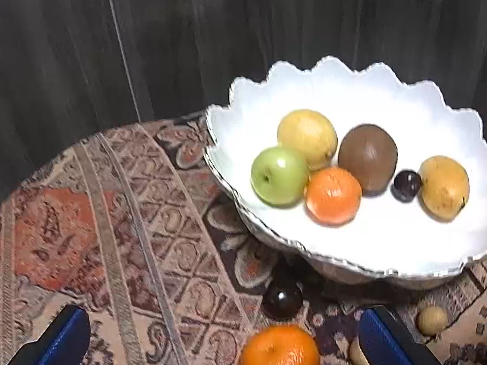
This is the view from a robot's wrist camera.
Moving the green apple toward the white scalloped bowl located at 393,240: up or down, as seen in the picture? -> Down.
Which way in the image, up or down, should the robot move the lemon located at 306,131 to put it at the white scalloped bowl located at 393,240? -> Down.
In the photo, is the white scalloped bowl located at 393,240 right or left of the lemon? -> Right.
